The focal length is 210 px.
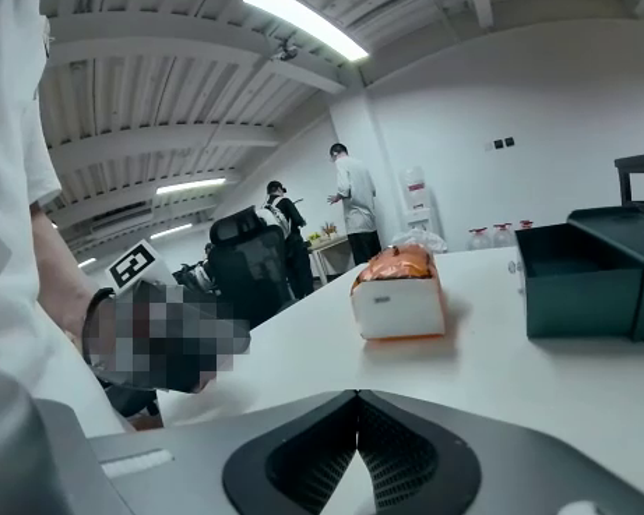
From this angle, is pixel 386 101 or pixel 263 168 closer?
pixel 386 101

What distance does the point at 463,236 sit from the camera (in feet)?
6.945

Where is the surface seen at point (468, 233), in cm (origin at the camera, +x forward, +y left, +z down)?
(206.3, -164.6, -32.1)

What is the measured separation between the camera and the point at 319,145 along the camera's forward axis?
121.26 inches

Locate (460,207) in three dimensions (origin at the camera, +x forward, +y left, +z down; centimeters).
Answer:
(207.4, -153.0, -61.9)

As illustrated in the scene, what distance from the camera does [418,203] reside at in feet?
6.837

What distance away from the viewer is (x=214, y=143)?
2.859 metres

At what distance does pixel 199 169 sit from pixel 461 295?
4.974m

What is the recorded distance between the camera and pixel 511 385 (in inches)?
3.64

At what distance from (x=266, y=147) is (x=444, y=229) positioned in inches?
133.48

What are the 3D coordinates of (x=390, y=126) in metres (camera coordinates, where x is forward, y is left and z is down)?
(2.359, -0.784, -1.648)

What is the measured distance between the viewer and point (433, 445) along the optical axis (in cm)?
4.8

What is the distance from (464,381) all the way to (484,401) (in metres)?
0.024

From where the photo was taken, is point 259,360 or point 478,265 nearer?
point 259,360

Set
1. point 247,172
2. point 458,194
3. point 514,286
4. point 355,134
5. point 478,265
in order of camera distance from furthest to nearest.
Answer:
point 247,172 > point 355,134 > point 458,194 > point 478,265 > point 514,286

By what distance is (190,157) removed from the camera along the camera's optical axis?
11.388 ft

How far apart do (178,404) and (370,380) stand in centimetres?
25.6

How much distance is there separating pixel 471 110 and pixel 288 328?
2.743 meters

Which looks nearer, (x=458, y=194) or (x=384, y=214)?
(x=458, y=194)

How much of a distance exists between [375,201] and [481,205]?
4.105ft

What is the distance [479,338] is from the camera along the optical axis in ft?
0.504

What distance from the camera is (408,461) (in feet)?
0.175

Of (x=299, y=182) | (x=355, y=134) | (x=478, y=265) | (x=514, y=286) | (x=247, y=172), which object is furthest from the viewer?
(x=247, y=172)
